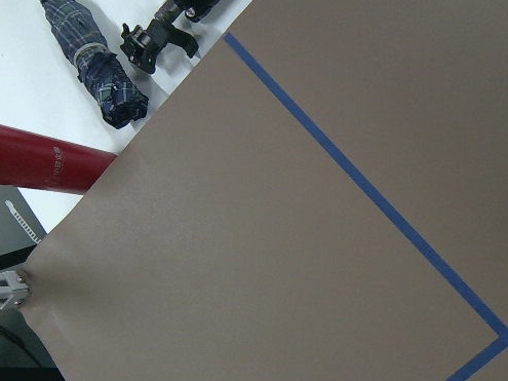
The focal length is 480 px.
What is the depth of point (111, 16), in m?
0.668
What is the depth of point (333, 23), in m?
0.460
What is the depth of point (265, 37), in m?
0.482
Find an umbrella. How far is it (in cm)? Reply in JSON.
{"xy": [123, 103], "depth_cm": 60.0}
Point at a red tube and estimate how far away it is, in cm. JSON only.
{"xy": [18, 158], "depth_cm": 50.0}
